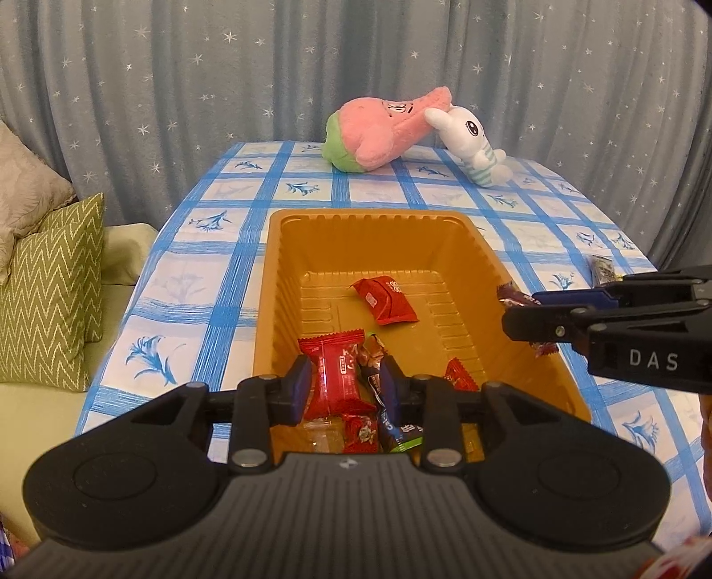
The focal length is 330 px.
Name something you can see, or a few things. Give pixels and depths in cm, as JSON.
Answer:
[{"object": "ribbed orange plastic tray", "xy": [481, 249], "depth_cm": 31.1}, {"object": "flat red pouch", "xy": [386, 299], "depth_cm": 30.7}]

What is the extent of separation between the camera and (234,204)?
0.473m

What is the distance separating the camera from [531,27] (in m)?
0.572

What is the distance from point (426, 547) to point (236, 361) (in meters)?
0.256

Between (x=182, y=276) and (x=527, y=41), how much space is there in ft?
3.094

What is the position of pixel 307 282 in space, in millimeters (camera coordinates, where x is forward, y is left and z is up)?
(351, 42, 0)

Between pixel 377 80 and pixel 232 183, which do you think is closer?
pixel 232 183

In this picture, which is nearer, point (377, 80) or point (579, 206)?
point (579, 206)

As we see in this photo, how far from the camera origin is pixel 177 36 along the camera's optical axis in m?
0.549

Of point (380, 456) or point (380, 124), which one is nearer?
point (380, 456)

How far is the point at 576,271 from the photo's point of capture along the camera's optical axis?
0.396 meters

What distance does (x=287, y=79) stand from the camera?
2.205ft

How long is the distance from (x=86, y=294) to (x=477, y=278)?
821 mm

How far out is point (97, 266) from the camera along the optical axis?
0.685 meters

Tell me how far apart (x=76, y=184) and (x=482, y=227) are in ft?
3.610

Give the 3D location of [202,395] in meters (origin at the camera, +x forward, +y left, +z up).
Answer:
(0.088, 0.043, -0.034)

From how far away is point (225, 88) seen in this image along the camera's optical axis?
26.05 inches

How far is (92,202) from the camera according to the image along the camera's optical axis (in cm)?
66.3
